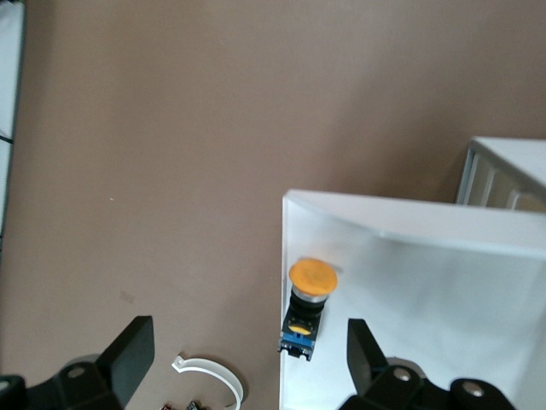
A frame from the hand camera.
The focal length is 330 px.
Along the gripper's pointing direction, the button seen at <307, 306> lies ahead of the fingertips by 0.099 meters.
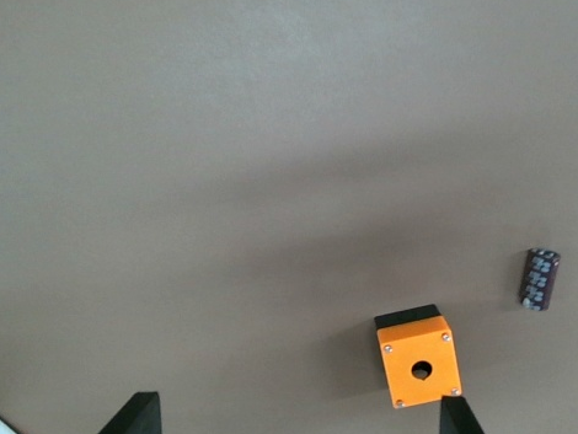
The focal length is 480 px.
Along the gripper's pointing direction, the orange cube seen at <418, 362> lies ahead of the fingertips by 0.323 meters.
